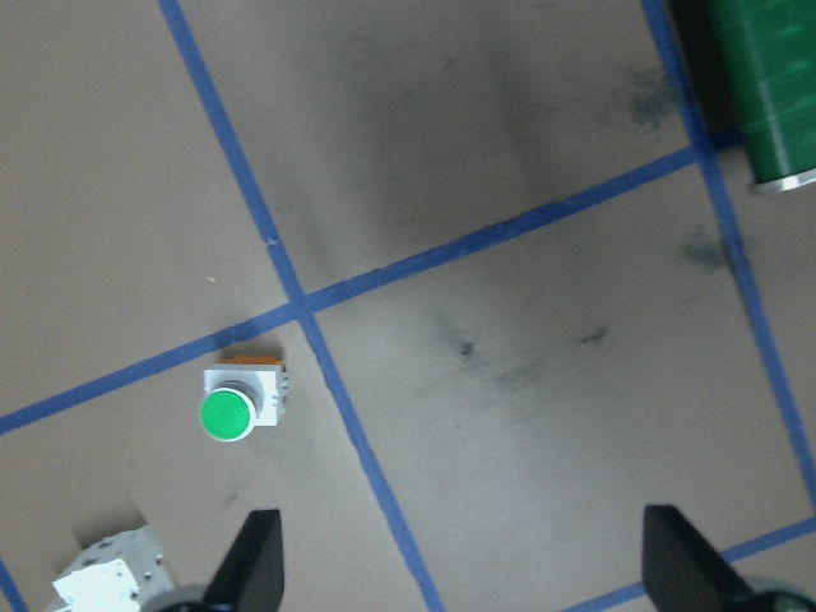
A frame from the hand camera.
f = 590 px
The button measures 2.8 centimeters across.
The camera is separated from the button by 30.7 centimeters.
The button at (235, 404) and the green conveyor belt at (773, 84) sit about 29.5 centimeters from each other.
